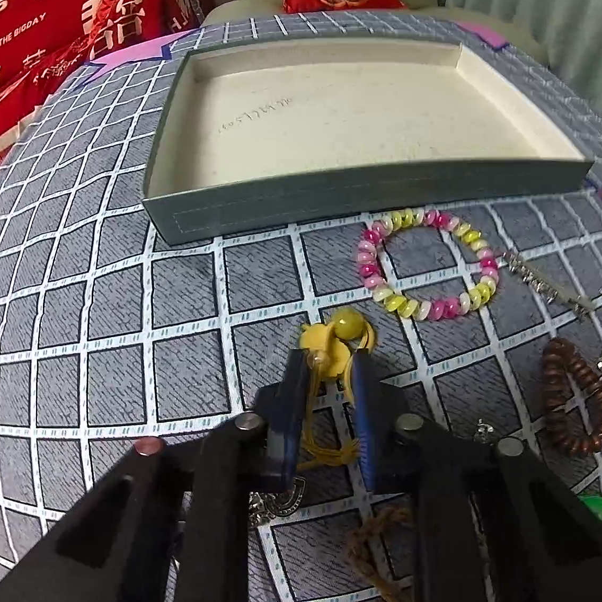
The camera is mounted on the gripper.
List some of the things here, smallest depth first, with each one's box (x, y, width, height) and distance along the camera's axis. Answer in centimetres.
colorful beaded bracelet: [356, 208, 143, 113]; 15.7 cm
shallow gray box: [143, 36, 448, 209]; 20.6 cm

